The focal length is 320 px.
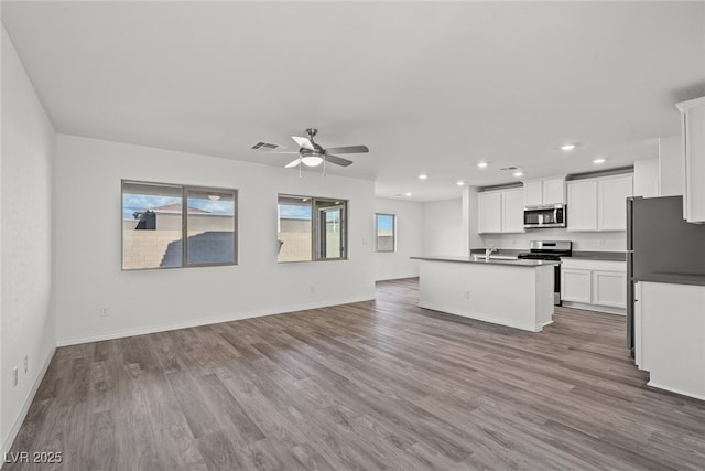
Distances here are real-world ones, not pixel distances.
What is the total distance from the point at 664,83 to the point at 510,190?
4892 mm

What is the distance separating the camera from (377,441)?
2.09 metres

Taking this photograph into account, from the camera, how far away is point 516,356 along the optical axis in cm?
357

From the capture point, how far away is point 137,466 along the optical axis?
1.88 meters

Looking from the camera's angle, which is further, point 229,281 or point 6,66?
point 229,281

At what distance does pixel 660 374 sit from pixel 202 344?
15.4ft

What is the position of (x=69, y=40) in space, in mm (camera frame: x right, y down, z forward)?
(-1833, -1265, 2102)

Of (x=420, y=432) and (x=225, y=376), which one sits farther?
(x=225, y=376)

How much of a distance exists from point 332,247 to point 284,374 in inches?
144

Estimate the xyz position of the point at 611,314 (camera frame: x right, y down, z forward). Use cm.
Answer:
(445, 136, 556)

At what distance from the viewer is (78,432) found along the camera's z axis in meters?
2.21

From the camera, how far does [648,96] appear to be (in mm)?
2936

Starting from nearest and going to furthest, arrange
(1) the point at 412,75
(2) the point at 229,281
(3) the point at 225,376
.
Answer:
1. (1) the point at 412,75
2. (3) the point at 225,376
3. (2) the point at 229,281

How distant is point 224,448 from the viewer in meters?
2.05

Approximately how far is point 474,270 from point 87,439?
4940 mm

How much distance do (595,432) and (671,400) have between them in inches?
40.1

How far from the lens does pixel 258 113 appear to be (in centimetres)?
331

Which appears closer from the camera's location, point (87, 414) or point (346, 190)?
point (87, 414)

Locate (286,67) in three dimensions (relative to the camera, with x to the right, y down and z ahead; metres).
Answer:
(-0.49, -1.26, 2.44)

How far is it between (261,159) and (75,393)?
11.9 feet

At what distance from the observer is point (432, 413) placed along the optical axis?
242 centimetres

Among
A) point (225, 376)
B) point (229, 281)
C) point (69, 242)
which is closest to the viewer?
point (225, 376)

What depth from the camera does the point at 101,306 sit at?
13.7 ft
